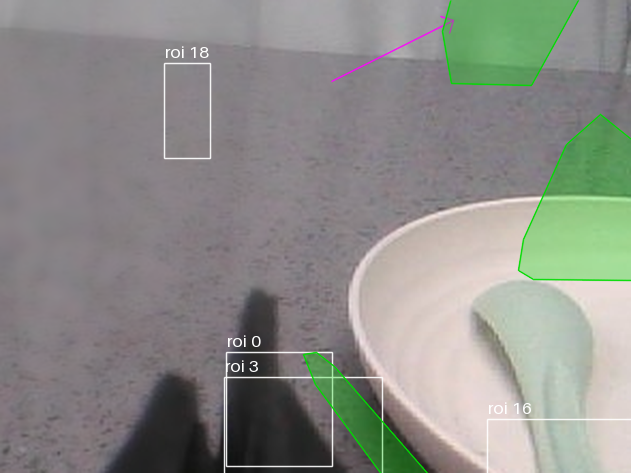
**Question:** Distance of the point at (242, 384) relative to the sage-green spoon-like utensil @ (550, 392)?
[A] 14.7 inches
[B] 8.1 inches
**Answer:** B

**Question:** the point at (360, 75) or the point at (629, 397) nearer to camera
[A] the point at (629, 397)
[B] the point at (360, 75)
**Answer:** A

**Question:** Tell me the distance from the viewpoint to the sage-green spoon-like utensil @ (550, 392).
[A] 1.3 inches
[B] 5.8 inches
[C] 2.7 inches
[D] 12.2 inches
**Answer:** D

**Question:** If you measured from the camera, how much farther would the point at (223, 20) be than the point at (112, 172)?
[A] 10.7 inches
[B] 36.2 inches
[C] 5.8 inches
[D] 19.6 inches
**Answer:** A

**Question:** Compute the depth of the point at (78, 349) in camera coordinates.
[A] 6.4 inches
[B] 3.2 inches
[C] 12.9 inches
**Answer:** C

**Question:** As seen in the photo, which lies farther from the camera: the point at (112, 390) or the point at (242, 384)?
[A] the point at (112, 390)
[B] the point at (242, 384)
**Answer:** A

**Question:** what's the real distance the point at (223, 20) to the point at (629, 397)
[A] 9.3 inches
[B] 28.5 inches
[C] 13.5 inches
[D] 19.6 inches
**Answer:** D

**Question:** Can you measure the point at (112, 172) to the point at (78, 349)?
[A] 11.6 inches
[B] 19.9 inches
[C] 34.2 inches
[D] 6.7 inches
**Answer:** D

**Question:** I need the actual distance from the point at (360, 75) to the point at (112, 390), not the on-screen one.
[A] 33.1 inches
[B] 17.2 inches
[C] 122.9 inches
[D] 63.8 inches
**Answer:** B

